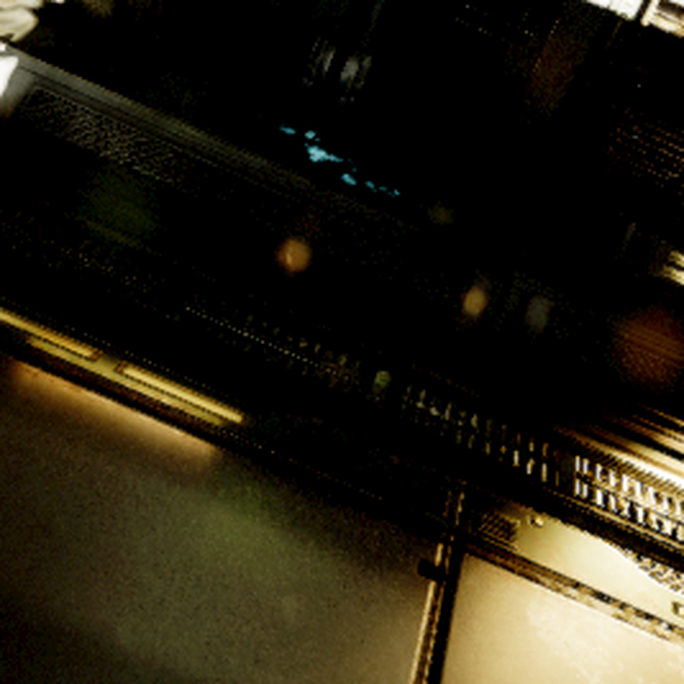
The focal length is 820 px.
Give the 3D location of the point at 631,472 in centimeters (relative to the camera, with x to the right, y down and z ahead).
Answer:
(165, 72, 459)

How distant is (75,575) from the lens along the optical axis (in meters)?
3.13

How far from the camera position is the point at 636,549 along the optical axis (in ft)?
13.9

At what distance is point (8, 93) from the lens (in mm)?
5245

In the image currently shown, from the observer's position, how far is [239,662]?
3.06 metres

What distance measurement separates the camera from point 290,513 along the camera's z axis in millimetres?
3655

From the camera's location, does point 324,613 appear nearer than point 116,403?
Yes

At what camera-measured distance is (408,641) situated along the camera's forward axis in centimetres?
334

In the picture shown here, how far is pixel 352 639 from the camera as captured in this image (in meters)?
3.27

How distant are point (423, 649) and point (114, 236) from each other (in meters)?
2.88

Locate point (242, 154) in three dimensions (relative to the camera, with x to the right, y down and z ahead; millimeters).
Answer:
(-624, -1215, 5237)

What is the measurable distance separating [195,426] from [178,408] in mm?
117

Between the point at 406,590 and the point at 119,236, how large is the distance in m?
2.64

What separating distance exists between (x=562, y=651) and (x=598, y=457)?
137 centimetres

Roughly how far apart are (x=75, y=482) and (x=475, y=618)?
68.6 inches

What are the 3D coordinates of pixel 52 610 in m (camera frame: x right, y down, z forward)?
(-0.99, 0.92, 3.00)

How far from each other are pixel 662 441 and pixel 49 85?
4458 mm

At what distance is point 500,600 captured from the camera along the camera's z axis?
3641 millimetres

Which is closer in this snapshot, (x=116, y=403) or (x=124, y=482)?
(x=124, y=482)

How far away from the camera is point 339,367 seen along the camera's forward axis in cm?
452
